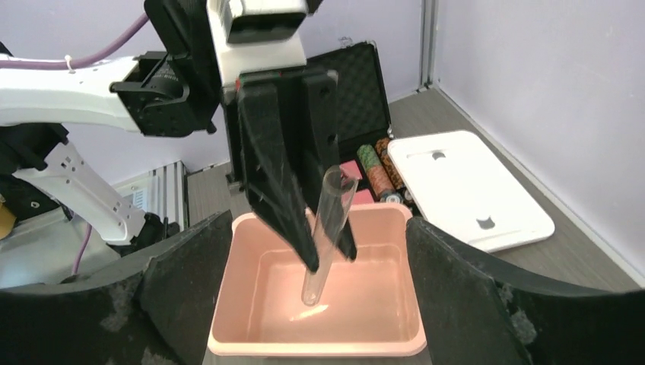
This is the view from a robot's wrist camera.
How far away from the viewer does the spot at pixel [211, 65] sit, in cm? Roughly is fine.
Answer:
26 centimeters
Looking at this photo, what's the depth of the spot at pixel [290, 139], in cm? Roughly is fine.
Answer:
23 centimeters
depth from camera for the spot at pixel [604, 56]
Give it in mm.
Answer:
459 millimeters
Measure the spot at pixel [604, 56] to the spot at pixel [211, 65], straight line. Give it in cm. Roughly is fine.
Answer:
53 centimeters
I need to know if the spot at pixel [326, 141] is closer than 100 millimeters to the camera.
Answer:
nope
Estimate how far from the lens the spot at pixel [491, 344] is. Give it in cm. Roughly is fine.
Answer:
7 centimeters
